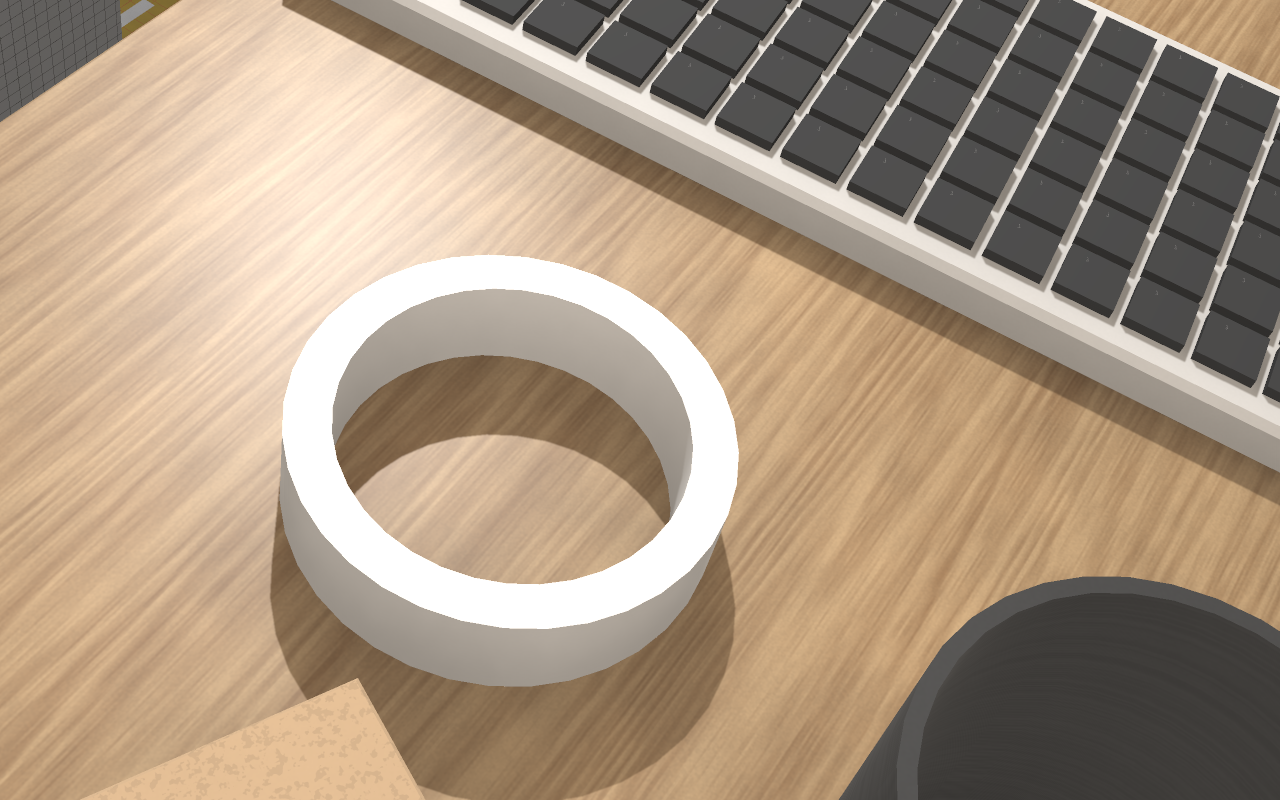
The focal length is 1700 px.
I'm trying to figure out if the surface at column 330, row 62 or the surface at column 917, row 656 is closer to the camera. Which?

surface at column 917, row 656

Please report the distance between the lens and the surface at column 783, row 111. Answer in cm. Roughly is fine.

44

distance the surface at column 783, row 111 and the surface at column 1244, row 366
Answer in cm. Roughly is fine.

13

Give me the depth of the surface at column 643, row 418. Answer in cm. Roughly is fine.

39

